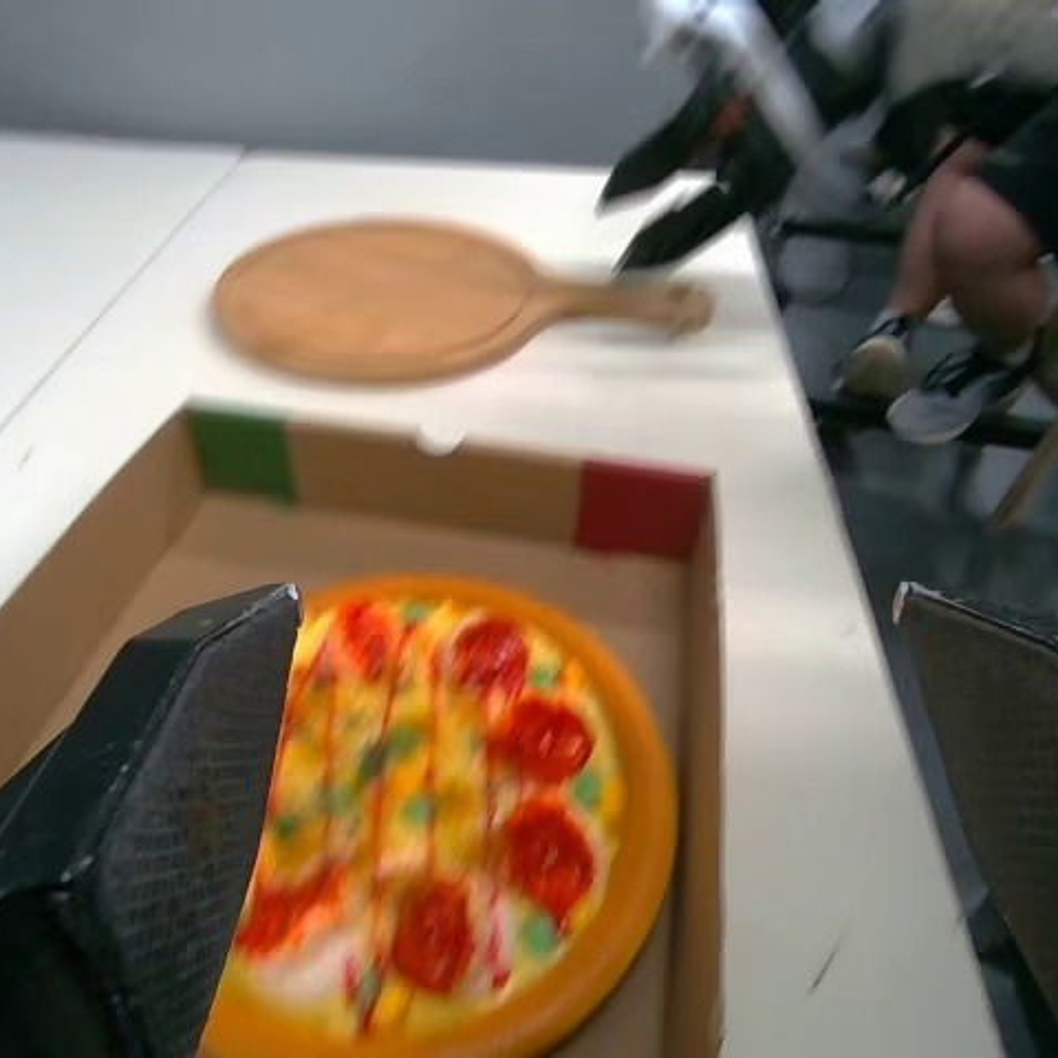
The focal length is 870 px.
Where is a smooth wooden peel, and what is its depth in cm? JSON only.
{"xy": [362, 298], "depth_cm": 49.2}
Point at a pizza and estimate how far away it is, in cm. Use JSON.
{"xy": [450, 803], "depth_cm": 25.5}
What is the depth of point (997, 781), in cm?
8.2
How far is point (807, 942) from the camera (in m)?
0.245
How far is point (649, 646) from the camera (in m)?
0.323
